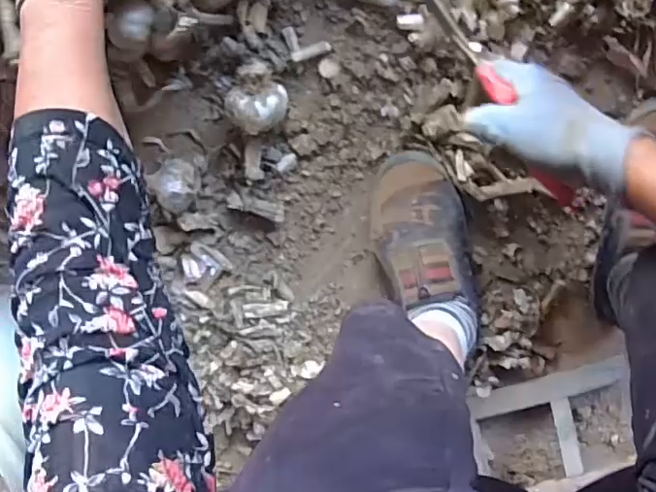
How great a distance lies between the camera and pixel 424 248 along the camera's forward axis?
55.1cm

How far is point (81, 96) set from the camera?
0.297m

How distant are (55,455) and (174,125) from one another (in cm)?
41.8

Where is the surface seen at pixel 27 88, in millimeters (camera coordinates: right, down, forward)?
(-168, -84, 293)

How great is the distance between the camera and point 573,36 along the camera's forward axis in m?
0.470

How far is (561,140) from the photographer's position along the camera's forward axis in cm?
35.3

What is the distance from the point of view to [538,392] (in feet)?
2.062

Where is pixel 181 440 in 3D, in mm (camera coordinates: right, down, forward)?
(-69, 91, 264)

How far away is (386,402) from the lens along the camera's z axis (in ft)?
0.976

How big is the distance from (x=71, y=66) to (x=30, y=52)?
0.090 feet

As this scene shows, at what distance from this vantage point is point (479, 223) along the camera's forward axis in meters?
0.570

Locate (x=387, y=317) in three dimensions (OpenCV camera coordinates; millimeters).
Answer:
(42, 50, 420)

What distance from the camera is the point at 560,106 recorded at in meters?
0.363

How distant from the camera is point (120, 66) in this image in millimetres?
503

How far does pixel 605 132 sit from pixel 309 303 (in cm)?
38.8
